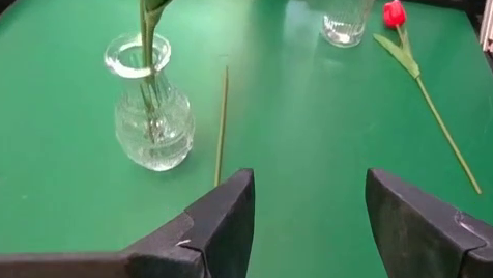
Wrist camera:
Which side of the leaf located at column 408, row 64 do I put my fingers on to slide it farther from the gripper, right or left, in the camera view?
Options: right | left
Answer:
left
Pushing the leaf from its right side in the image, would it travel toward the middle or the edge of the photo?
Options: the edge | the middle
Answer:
the middle
